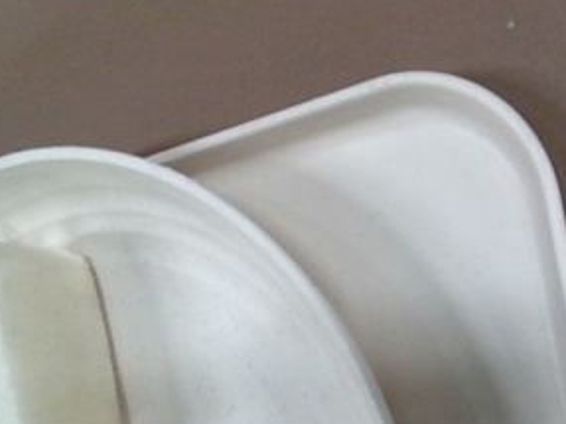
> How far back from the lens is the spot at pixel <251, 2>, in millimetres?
Depth: 205 millimetres.
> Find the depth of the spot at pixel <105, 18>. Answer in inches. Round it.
9 inches or so.
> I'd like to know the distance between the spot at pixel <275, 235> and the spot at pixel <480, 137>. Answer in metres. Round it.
I'd say 0.06 metres.
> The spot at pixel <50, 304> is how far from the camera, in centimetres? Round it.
It's about 21 centimetres away.
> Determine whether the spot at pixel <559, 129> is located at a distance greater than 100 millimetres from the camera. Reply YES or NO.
YES
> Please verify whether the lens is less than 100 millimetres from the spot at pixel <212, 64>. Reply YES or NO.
NO
